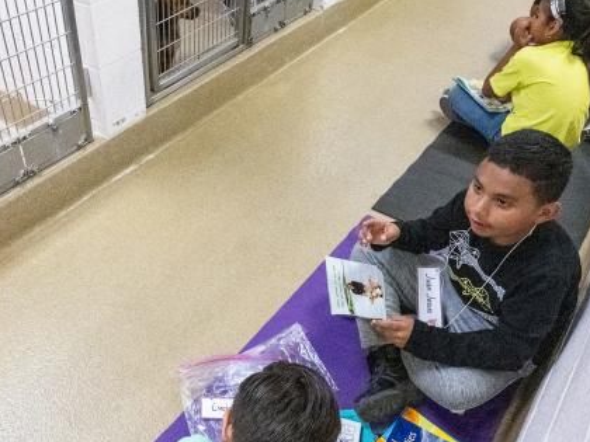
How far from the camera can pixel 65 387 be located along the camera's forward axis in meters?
1.67

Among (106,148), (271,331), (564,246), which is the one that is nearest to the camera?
(564,246)

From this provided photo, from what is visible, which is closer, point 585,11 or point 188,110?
point 585,11

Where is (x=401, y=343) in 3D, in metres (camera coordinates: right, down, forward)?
(0.27, 0.34, 1.66)

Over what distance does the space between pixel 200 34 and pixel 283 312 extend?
1.57 m

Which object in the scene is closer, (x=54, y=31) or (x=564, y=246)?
(x=564, y=246)

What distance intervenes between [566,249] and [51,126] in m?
1.76

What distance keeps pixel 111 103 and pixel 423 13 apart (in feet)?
8.79

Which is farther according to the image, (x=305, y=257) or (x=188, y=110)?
(x=188, y=110)

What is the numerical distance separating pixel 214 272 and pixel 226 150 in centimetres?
80

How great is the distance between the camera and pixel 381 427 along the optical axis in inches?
68.3

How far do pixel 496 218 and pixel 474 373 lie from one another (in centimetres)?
46

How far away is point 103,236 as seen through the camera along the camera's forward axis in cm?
218

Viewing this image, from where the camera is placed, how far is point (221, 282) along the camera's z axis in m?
2.09

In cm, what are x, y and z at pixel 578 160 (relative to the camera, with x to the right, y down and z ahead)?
(123, -28, 288)

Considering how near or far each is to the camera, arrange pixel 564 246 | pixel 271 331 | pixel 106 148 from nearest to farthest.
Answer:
pixel 564 246 → pixel 271 331 → pixel 106 148

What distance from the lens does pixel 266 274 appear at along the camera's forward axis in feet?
7.06

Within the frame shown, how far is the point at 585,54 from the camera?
7.68 ft

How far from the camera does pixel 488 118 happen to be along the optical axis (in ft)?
9.37

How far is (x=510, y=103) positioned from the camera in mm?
2853

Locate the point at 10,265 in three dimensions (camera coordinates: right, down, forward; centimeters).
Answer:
(-113, 18, 199)

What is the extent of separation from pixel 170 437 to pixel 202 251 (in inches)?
30.7

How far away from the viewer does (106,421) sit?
5.33 feet
